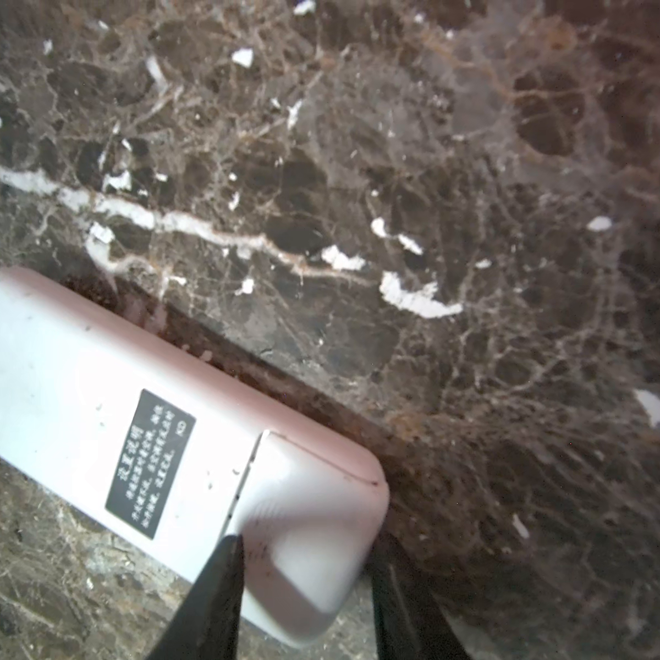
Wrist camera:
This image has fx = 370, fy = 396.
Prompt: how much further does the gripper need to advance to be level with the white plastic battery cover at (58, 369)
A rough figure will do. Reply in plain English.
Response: 3cm.

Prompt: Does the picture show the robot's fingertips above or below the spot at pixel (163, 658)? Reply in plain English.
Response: The robot's fingertips appear above the spot at pixel (163, 658) in the picture.

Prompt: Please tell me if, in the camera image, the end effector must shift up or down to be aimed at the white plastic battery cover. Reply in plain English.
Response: It has to go up to point at the white plastic battery cover.

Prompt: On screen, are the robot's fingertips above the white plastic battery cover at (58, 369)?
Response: No.

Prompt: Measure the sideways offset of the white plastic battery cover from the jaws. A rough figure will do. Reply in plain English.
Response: Estimate: 7cm to the left.

